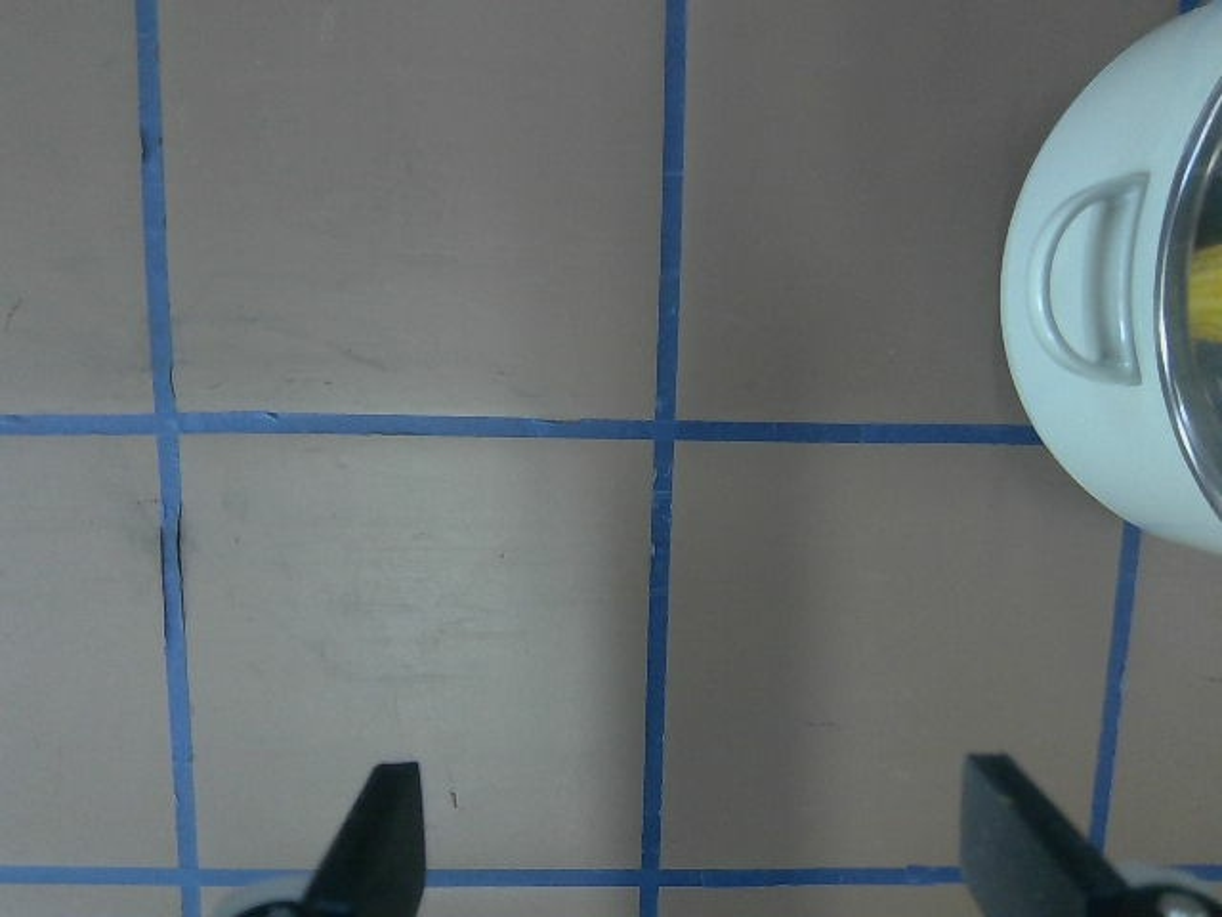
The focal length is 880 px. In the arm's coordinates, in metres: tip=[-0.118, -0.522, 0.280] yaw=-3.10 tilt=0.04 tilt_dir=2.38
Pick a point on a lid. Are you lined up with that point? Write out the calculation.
Lid: pixel (1180, 333)
Where the gripper would land: (627, 503)
Gap right in the picture ≈ 0.187 m
Gap up in the picture ≈ 0.080 m
Picture right, in the arm's axes = (cos(yaw), sin(yaw)) = (cos(-3.10), sin(-3.10)) = (-0.999, -0.042)
Picture up, in the arm's axes = (-sin(yaw), cos(yaw)) = (0.042, -0.999)
Move = gap right × picture right + gap up × picture up = 0.187 × (-0.999, -0.042) + 0.080 × (0.042, -0.999) = (-0.183, -0.088) m
Goal = tip + move = (-0.118, -0.522) + (-0.183, -0.088) = (-0.301, -0.610) m
Distance to move = √((-0.183)² + (-0.088)²) = 0.203 m
Lined up (within 0.02 m)? 0.203 ≥ 0.02, so no
